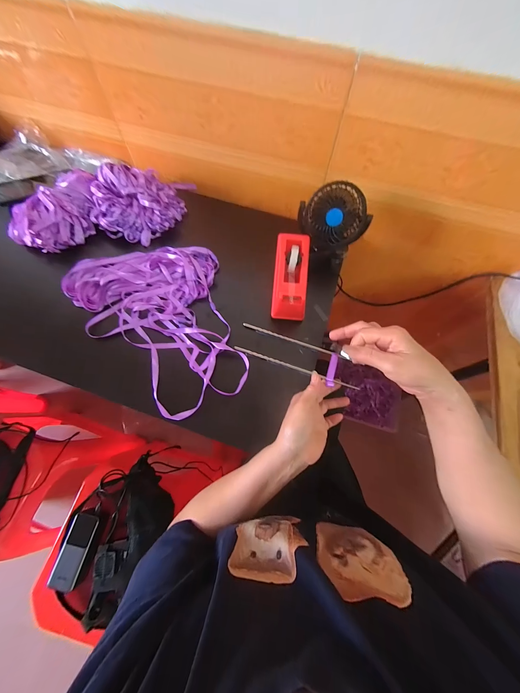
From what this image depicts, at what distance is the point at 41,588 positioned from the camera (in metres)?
0.52

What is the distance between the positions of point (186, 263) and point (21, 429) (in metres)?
0.66

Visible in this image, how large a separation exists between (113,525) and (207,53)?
90.9 cm

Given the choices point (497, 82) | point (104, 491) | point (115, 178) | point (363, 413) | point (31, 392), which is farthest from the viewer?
point (31, 392)

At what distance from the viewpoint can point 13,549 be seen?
1.957 ft

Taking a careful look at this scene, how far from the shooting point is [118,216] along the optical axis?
48.8 centimetres

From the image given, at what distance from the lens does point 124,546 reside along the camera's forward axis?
19.83 inches

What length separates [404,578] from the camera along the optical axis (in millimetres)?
236

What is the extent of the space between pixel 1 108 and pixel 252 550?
1.02 m

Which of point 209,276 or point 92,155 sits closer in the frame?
point 209,276

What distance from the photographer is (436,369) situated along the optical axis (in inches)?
11.11

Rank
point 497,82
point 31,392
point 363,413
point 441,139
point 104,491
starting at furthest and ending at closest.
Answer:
point 31,392 > point 363,413 > point 104,491 > point 441,139 > point 497,82

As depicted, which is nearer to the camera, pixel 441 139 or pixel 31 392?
pixel 441 139

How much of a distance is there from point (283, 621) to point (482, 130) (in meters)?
0.64

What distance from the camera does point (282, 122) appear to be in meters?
0.42

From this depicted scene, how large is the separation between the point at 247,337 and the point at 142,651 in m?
0.36

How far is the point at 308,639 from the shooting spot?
178mm

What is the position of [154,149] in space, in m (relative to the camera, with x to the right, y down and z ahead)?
(-0.240, -0.449, 0.542)

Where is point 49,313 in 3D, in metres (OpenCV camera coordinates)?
(-0.758, -0.120, 0.857)

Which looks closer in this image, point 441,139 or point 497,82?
point 497,82

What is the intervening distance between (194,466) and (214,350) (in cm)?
51.5

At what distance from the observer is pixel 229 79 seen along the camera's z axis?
0.38 m

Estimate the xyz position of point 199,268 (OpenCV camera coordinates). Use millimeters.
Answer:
(-118, -154, 468)
